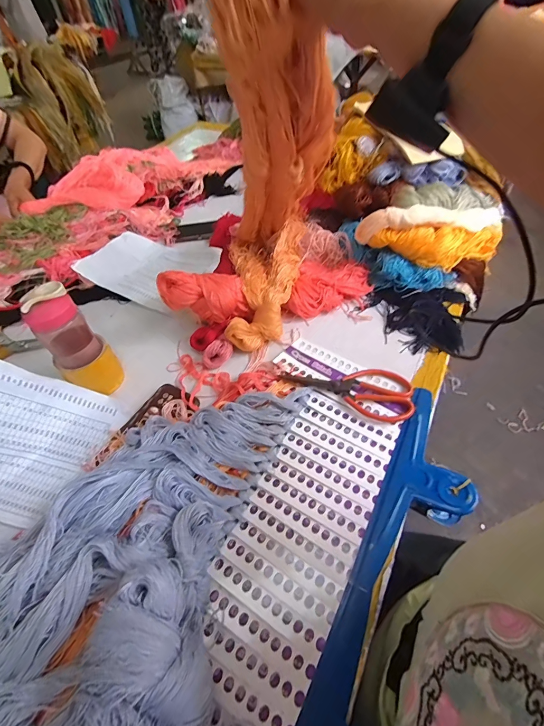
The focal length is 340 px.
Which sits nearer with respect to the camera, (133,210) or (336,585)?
(336,585)

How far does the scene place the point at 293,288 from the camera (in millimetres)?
640

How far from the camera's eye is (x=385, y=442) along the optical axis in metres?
0.485

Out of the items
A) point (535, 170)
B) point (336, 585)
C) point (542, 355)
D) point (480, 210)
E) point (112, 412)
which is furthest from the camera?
point (542, 355)

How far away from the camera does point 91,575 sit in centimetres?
36.8

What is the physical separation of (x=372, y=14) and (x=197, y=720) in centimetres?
60.5

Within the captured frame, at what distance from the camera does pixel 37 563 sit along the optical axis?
37.1cm

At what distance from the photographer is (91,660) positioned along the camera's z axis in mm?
284

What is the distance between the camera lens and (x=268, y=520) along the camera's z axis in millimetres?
428

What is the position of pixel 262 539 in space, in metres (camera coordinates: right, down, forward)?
(-0.012, 0.214, 0.416)

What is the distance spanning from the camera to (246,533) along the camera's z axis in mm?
420

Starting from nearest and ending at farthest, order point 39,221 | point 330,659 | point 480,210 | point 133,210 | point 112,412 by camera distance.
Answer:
point 330,659
point 112,412
point 480,210
point 39,221
point 133,210

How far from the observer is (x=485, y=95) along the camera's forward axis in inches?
10.64

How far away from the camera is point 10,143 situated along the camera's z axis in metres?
1.030

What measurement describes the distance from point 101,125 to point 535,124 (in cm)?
246.1

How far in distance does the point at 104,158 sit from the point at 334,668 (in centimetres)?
126.0

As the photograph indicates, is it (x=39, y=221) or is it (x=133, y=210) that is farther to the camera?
(x=133, y=210)

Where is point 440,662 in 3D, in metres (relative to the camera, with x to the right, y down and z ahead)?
(0.112, 0.199, 0.227)

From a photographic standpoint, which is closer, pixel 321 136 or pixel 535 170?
pixel 535 170

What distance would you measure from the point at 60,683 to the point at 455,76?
0.626 metres

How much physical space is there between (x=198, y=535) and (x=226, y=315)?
0.350m

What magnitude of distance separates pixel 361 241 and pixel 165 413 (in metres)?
0.466

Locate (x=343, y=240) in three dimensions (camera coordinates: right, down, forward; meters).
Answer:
(0.145, -0.247, 0.692)
